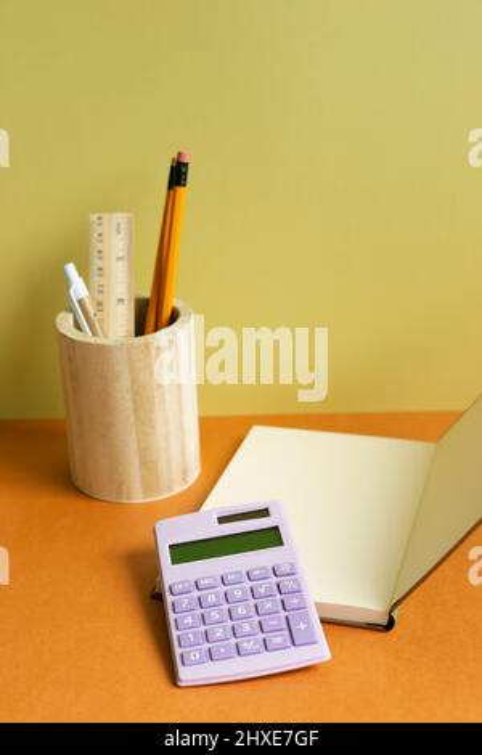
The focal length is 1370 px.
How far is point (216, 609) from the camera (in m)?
0.696
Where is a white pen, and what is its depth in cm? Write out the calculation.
Pixel: (82, 302)
Edge pixels: (68, 262), (93, 334)
Size in pixels = √((93 - 68)² + (334 - 262)²) = 76 px
True size ≈ 4.4 cm
Depth = focal length × true size / size in pixels = 1370 × 4.4 / 76 = 79.3 cm
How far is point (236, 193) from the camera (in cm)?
83.7
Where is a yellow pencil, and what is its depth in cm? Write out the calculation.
Pixel: (172, 241)
Edge pixels: (163, 326), (183, 153)
Size in pixels = √((183 - 163)² + (326 - 153)²) = 174 px
True size ≈ 10.1 cm
Depth = focal length × true size / size in pixels = 1370 × 10.1 / 174 = 79.5 cm
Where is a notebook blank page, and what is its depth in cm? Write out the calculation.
Pixel: (334, 503)
Edge pixels: (246, 439), (402, 553)
Size in pixels = √((402 - 246)² + (553 - 439)²) = 193 px
True size ≈ 11.2 cm
Depth = focal length × true size / size in pixels = 1370 × 11.2 / 193 = 79.5 cm
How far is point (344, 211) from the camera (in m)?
0.845
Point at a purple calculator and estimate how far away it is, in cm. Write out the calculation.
Pixel: (235, 595)
Edge pixels: (203, 511), (267, 673)
Size in pixels = √((267 - 203)² + (673 - 511)²) = 174 px
True size ≈ 8.9 cm
Depth = focal length × true size / size in pixels = 1370 × 8.9 / 174 = 70.1 cm
